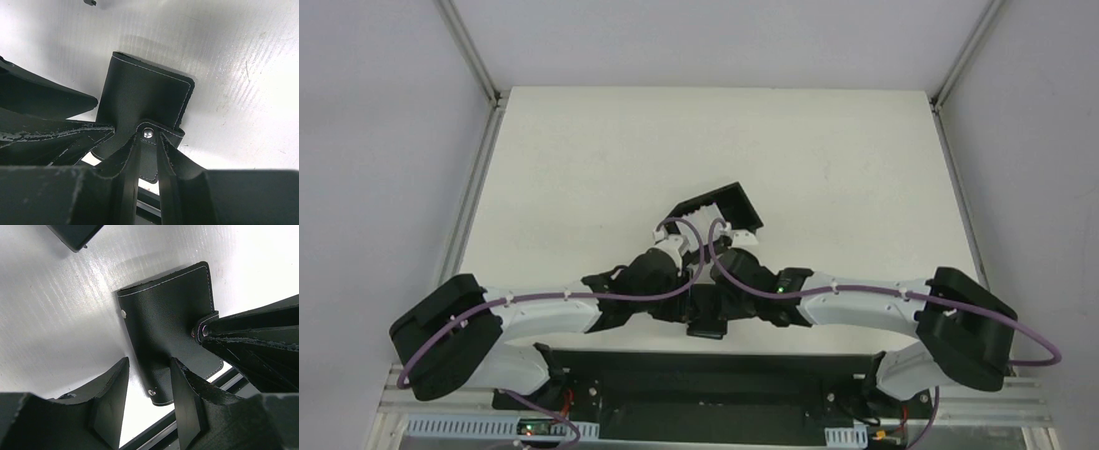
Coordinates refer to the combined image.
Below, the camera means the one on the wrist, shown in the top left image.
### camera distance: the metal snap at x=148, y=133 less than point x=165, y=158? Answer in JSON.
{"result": false}

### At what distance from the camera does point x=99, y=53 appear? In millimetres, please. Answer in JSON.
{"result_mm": 174}

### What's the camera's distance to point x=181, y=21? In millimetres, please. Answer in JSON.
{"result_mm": 144}

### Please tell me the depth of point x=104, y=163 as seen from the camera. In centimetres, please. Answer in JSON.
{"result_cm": 8.6}

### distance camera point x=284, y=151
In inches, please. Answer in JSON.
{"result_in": 5.9}

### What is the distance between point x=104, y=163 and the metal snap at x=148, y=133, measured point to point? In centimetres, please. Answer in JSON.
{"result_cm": 8.3}

